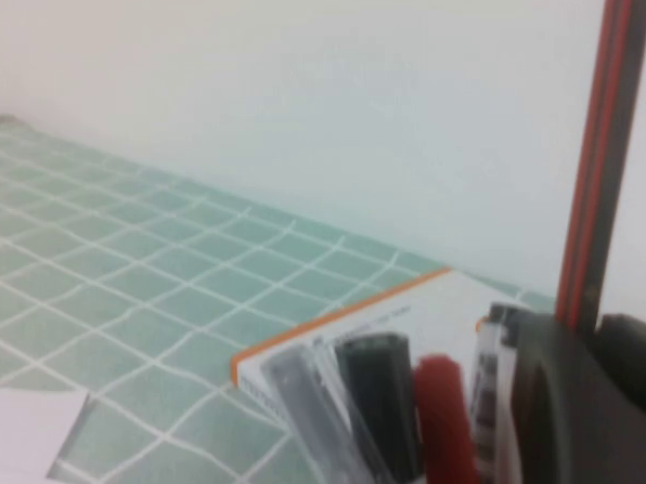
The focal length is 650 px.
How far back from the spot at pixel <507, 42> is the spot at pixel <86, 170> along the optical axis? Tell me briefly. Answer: About 21.2 cm further away.
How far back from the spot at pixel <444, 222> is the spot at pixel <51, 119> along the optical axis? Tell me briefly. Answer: About 19.3 cm further away.
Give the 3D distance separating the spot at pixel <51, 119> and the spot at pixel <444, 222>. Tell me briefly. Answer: Around 44.3 cm, point to point.
